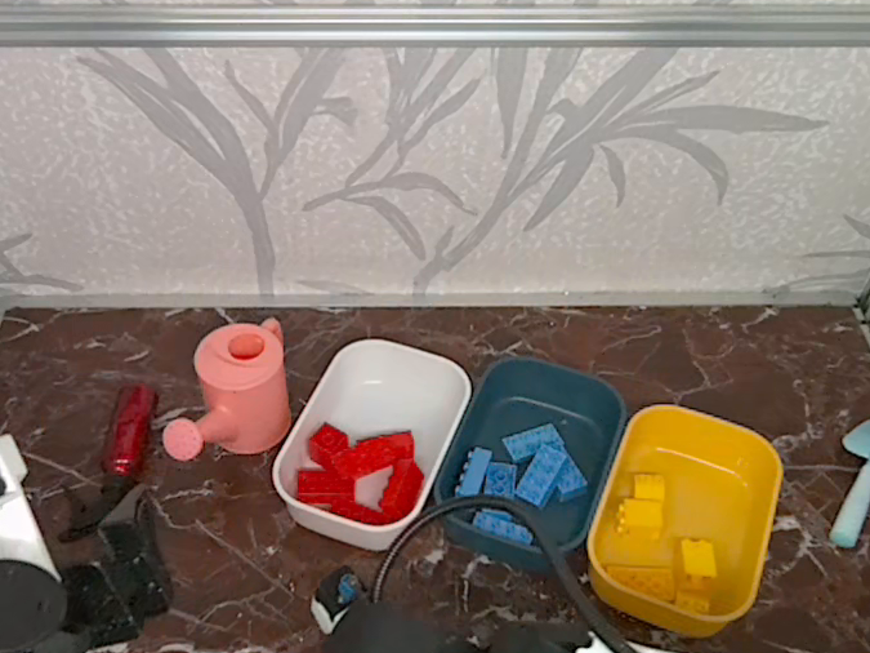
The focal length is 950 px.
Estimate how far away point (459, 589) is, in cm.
97.4
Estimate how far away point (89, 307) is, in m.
1.242
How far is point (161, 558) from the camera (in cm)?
55.9
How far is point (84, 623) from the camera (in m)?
0.566
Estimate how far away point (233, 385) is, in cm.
100.4
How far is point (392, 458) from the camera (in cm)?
102.9
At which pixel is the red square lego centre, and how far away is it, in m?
(328, 445), 1.040 m
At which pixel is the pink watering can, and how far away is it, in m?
(241, 365), 1.012 m
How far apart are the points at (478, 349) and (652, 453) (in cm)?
25.4
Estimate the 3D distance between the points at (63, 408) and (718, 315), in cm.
82.8
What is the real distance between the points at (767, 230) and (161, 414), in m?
0.788
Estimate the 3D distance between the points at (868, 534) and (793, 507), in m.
0.077
